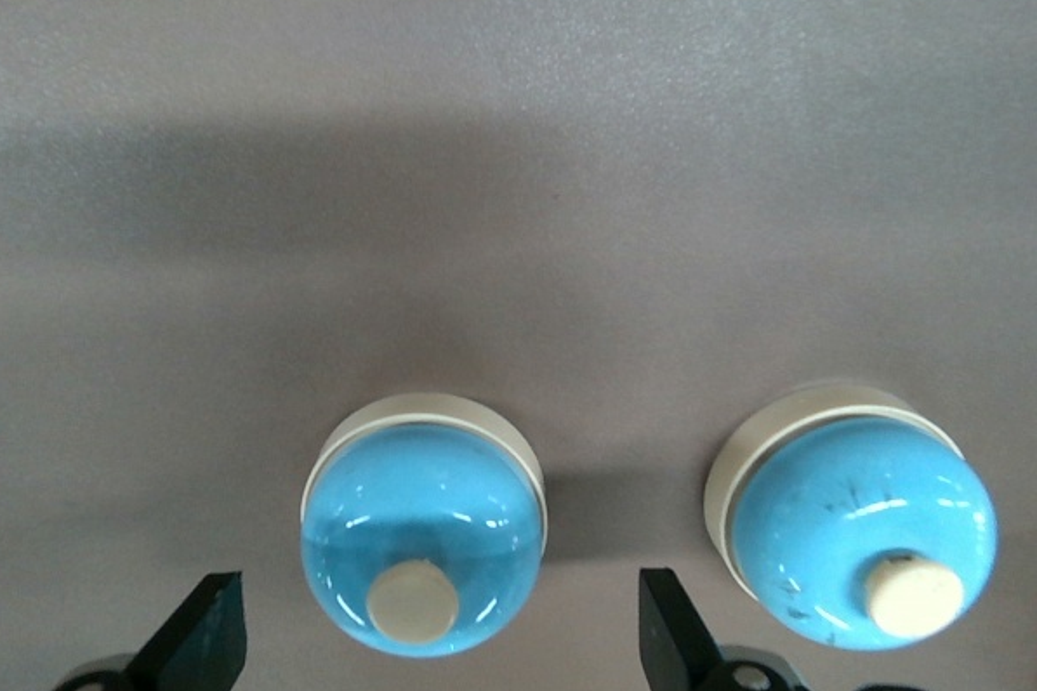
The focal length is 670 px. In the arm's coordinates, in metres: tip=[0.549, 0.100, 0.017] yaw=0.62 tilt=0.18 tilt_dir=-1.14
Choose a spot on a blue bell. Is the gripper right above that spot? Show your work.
Blue bell: pixel (424, 547)
Spot straight below the gripper: (441, 582)
Error right in the picture ≈ -0.002 m
Error up in the picture ≈ 0.021 m
Picture right, in the arm's axes = (cos(yaw), sin(yaw)) = (cos(0.62), sin(0.62)) = (0.814, 0.581)
Picture up, in the arm's axes = (-sin(yaw), cos(yaw)) = (-0.581, 0.814)
Move = error right * picture right + error up * picture up = -0.002 * (0.814, 0.581) + 0.021 * (-0.581, 0.814) = (-0.014, 0.016) m
Goal = tip + move = (0.549, 0.100) + (-0.014, 0.016) = (0.535, 0.116) m
Length of the move = sqrt((-0.014)^2 + 0.016^2) = 0.021 m
Lined up (within 0.02 m)? 0.021 >= 0.02, so no
